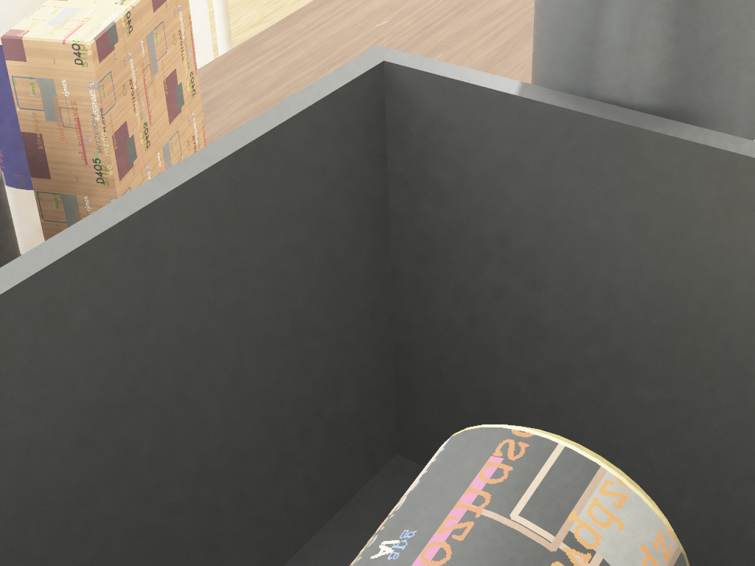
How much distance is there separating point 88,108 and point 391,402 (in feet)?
0.528

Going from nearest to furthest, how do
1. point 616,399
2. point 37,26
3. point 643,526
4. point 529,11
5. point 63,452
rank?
point 643,526 → point 63,452 → point 616,399 → point 37,26 → point 529,11

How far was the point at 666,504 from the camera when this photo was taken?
41.4 centimetres

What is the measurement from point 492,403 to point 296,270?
9.6cm

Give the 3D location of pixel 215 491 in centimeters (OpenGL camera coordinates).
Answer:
(-5.1, -6.6, -39.0)

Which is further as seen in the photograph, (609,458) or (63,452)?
(609,458)

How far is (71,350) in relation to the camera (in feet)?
1.036

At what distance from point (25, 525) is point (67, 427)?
27mm

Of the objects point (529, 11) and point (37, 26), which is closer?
point (37, 26)

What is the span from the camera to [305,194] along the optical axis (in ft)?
1.249

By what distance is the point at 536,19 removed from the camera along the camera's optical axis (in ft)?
1.260

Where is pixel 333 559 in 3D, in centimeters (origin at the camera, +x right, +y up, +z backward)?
(-1.6, -9.9, -44.2)

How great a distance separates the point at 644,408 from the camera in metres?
0.399

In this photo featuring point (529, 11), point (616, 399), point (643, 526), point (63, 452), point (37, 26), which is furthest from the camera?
point (529, 11)

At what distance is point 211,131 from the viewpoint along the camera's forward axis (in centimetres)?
73.1

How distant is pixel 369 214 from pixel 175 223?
0.096 meters

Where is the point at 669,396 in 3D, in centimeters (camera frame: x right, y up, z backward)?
(9.2, -3.6, -39.1)

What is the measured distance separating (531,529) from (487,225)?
16.8 centimetres

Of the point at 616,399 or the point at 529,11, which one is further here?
the point at 529,11

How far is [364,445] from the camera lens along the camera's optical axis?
1.518 feet

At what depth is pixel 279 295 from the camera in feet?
1.267

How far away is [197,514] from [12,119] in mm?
268

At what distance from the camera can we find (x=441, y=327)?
43.7 cm
